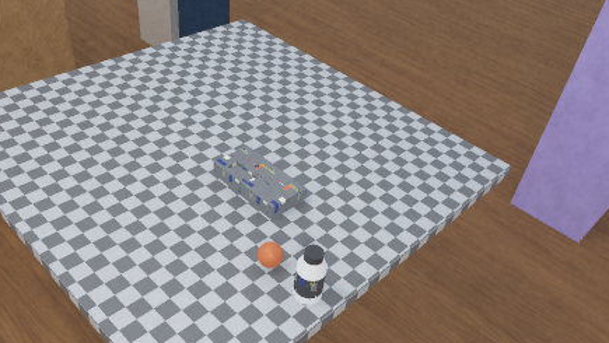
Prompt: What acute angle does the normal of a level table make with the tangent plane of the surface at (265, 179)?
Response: 90°

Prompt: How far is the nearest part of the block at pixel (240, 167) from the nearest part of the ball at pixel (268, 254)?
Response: 8.2 centimetres

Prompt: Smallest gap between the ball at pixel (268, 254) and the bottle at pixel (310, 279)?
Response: 3.9 centimetres

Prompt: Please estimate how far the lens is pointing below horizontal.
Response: 38°

